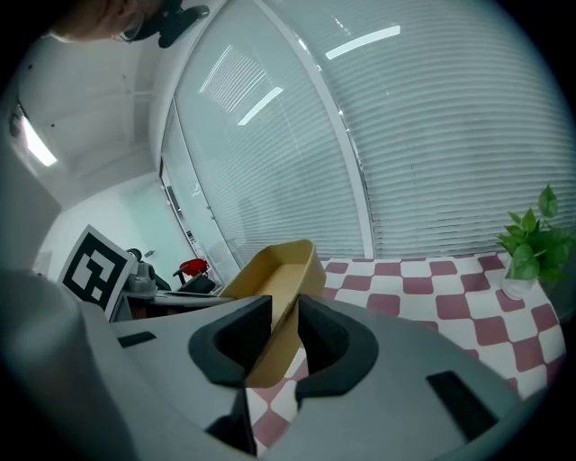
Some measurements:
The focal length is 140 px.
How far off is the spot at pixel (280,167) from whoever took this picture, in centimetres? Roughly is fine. 53 centimetres or so.
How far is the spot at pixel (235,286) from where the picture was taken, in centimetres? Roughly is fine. 16 centimetres or so.
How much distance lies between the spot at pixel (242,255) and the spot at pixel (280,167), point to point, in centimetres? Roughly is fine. Estimated: 79 centimetres.
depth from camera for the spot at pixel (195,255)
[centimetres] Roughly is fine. About 260 centimetres.
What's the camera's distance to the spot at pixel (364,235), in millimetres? That's 422 millimetres.
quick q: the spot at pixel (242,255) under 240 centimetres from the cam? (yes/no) yes
